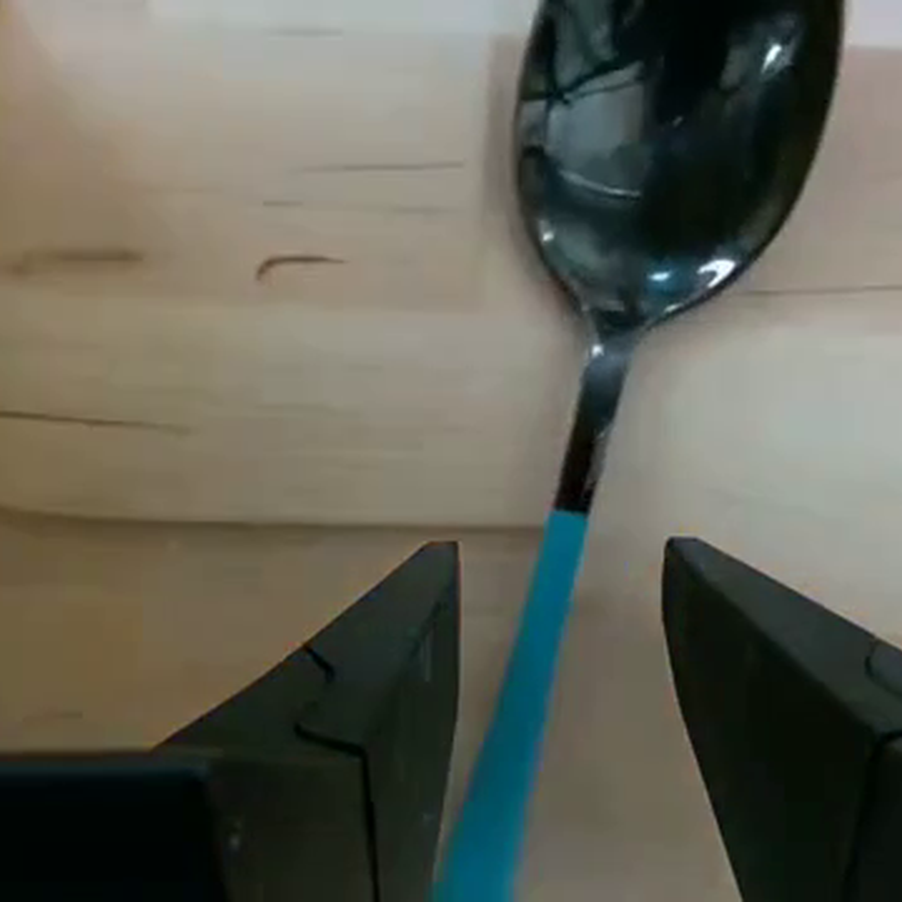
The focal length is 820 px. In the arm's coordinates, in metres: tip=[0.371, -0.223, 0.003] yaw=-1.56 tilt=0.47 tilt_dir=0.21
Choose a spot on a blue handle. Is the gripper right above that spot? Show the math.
Blue handle: at (529, 655)
Spot straight below the gripper: (578, 579)
Error right in the image ≈ -0.007 m
Error up in the image ≈ -0.011 m
Image right, in the arm's axes = (cos(yaw), sin(yaw)) = (cos(-1.56), sin(-1.56)) = (0.011, -1.000)
Image up, in the arm's axes = (-sin(yaw), cos(yaw)) = (1.000, 0.011)
Move = error right × image right + error up × image up = -0.007 × (0.011, -1.000) + (-0.011) × (1.000, 0.011) = (-0.011, 0.007) m
Target = tip + move = (0.371, -0.223) + (-0.011, 0.007) = (0.360, -0.216) m
Length of the move = √((-0.011)² + 0.007²) = 0.013 m
Lined up (within 0.02 m)? 0.013 < 0.02, so yes
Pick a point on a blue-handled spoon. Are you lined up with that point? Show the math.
Blue-handled spoon: at (667, 126)
Spot straight below the gripper: (578, 579)
Error right in the image ≈ 0.013 m
Error up in the image ≈ 0.060 m
Image right, in the arm's axes = (cos(yaw), sin(yaw)) = (cos(-1.56), sin(-1.56)) = (0.011, -1.000)
Image up, in the arm's axes = (-sin(yaw), cos(yaw)) = (1.000, 0.011)
Move = error right × image right + error up × image up = 0.013 × (0.011, -1.000) + 0.060 × (1.000, 0.011) = (0.060, -0.012) m
Target = tip + move = (0.371, -0.223) + (0.060, -0.012) = (0.431, -0.235) m
Length of the move = √(0.060² + (-0.012)²) = 0.061 m
Lined up (within 0.02 m)? 0.061 ≥ 0.02, so no
